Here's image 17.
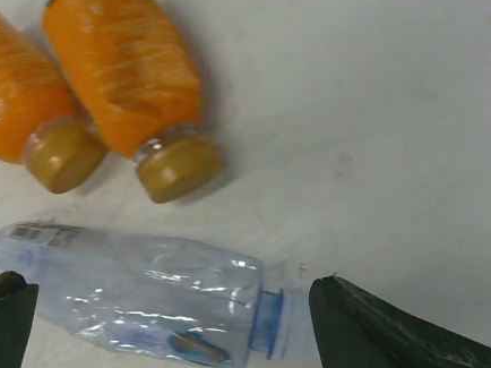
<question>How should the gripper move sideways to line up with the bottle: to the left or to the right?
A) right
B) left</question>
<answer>B</answer>
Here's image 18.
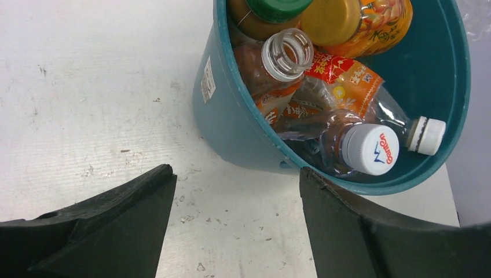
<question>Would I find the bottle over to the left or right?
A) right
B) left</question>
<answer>A</answer>
